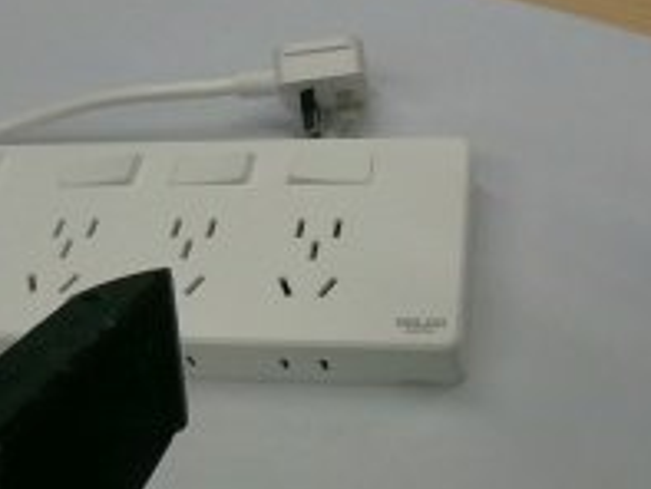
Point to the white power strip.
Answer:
[176, 259]

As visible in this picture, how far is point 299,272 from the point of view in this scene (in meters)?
0.23

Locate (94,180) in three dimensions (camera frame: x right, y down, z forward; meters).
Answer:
(-0.083, -0.024, 0.278)

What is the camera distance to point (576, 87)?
29.1 centimetres

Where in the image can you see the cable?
[84, 107]

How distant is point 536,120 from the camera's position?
284 mm

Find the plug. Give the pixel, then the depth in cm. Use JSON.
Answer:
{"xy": [315, 71], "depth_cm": 28.1}

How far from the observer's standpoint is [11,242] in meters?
0.27

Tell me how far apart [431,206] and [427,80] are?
3.79 inches

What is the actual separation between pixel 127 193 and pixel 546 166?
156 millimetres

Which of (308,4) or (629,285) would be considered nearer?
(629,285)

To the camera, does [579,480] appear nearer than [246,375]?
Yes

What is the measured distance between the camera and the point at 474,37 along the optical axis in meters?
0.32

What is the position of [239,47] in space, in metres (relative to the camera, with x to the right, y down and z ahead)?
(-0.040, -0.094, 0.353)

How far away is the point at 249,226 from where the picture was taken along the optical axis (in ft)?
0.81

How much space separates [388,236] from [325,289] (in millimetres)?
27

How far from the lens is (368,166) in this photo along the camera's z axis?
25.3cm

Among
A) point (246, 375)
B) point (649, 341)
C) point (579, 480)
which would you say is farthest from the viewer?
point (246, 375)

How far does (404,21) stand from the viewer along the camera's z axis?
1.119 ft

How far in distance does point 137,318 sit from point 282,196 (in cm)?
16.8
